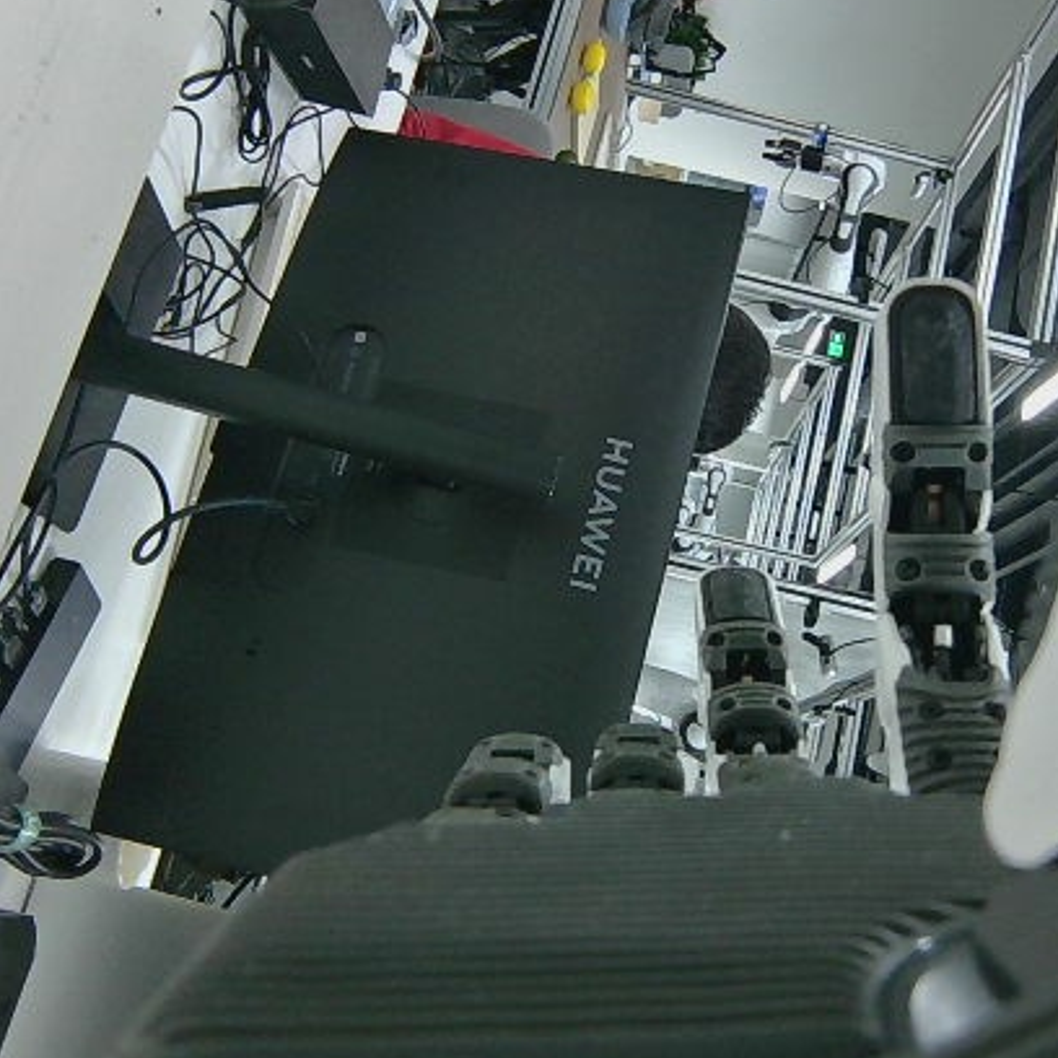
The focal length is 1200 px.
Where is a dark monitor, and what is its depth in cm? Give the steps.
Location: (519, 302)
Endpoints: (214, 459), (660, 578)
Size in pixels = sqrt((660 - 214)^2 + (578 - 459)^2) = 462 px
Actual size ≈ 31.8 cm
Distance = focal length * actual size / size in pixels = 1200 * 31.8 / 462 = 82.6 cm
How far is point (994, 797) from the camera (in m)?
0.097
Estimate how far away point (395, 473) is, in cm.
81.3
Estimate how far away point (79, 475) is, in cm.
82.2
